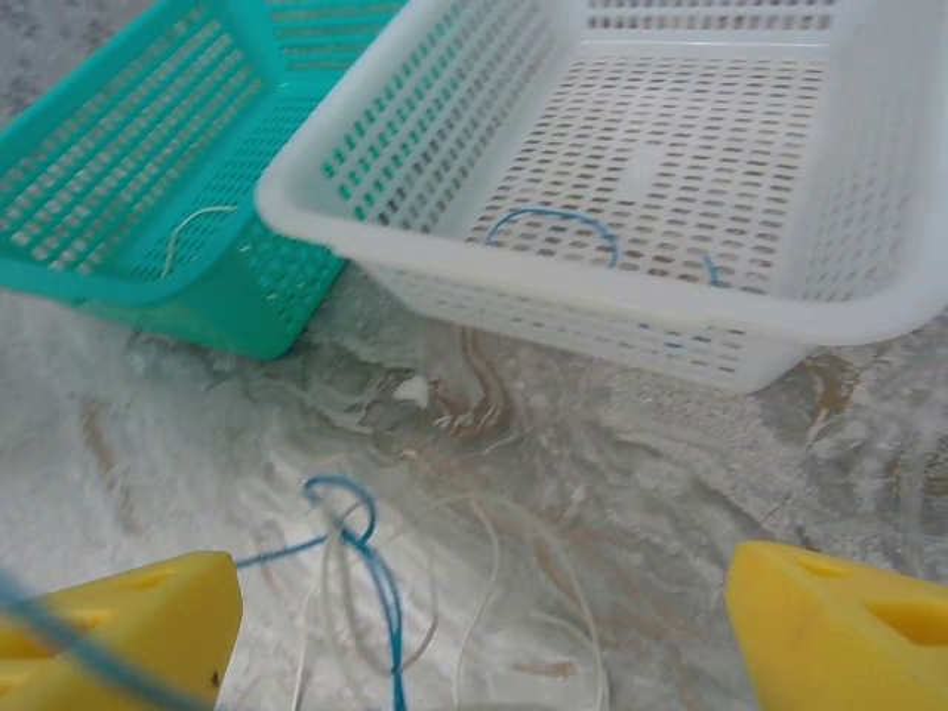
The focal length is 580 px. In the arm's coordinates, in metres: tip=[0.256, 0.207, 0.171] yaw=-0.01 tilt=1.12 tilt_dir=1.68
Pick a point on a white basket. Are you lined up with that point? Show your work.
White basket: at (756, 137)
Going straight down, the gripper lands at: (588, 702)
Gap right in the picture ~ 0.140 m
Gap up in the picture ~ 0.286 m
Picture right, in the arm's axes = (cos(yaw), sin(yaw)) = (cos(-0.01), sin(-0.01)) = (1.000, -0.010)
Picture up, in the arm's axes = (-sin(yaw), cos(yaw)) = (0.010, 1.000)
Move = gap right * picture right + gap up * picture up = 0.140 * (1.000, -0.010) + 0.286 * (0.010, 1.000) = (0.143, 0.285) m
Target = tip + move = (0.256, 0.207) + (0.143, 0.285) = (0.399, 0.492) m
Distance to move = sqrt(0.143**2 + 0.285**2) = 0.319 m
Lined up (within 0.02 m)? 0.319 >= 0.02, so no
